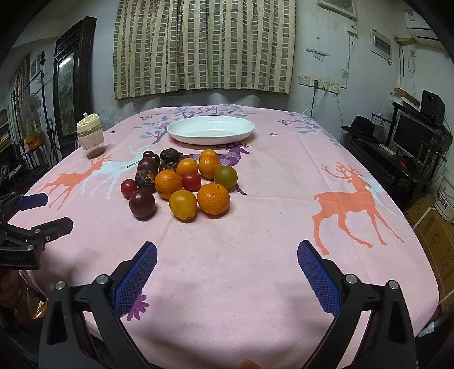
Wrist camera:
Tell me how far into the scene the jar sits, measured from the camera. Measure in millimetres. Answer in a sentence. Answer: The jar sits 359mm from the camera.
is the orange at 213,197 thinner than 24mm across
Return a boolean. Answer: false
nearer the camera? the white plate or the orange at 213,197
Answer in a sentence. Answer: Comparing how far the white plate and the orange at 213,197 are from the camera, the nearer is the orange.
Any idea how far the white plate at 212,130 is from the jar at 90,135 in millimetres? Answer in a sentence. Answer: The real-world distance between the white plate at 212,130 and the jar at 90,135 is approximately 379mm.
